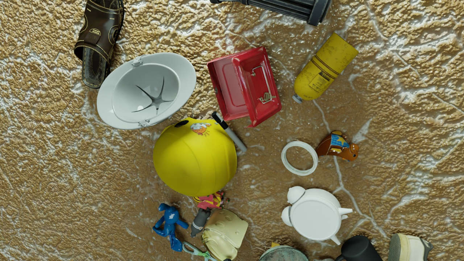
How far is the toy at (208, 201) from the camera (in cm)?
93.5
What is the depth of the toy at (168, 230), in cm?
99.3
